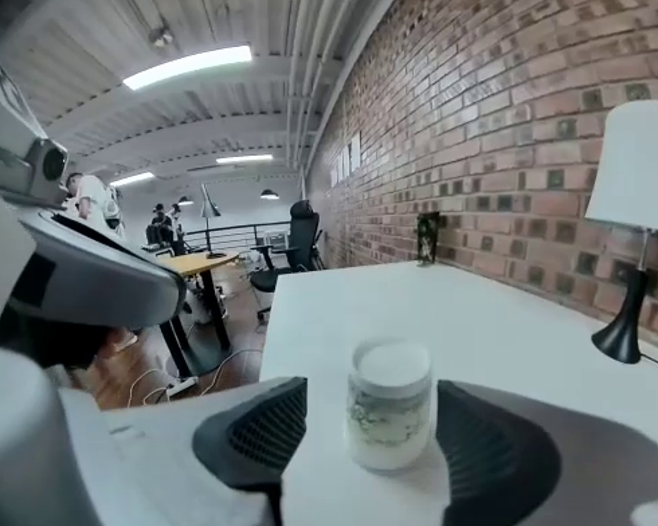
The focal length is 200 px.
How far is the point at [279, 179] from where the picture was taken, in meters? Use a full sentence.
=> From the viewpoint of this photo, the point at [279, 179] is 4.701 m away.
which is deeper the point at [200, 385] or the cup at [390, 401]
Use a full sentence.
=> Seen from the camera, of the point at [200, 385] and the cup at [390, 401] the further one is the point at [200, 385].
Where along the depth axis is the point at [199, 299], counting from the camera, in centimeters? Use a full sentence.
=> From the viewpoint of this photo, the point at [199, 299] is 185.2 cm away.
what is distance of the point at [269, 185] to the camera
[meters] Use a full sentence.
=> Along the camera's viewing axis, the point at [269, 185] is 4.707 m out.
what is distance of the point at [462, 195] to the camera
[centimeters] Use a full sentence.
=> In this image, the depth of the point at [462, 195] is roughly 58.6 cm.
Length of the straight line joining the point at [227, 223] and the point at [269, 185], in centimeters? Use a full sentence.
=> Going straight from the point at [227, 223] to the point at [269, 185] covers 134.2 cm.
